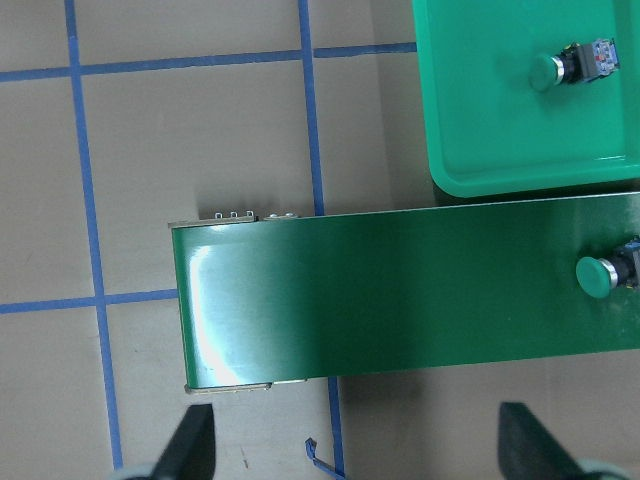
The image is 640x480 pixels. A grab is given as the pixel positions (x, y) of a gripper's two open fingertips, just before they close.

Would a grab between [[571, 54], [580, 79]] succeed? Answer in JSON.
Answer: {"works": false, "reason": "too_narrow"}

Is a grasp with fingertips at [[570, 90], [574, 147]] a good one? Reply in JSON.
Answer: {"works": false, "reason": "finger_hits_object"}

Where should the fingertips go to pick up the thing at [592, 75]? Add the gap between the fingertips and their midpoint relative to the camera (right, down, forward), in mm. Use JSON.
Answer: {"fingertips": [[564, 39], [574, 95]], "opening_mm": 59, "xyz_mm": [258, -180, 484]}

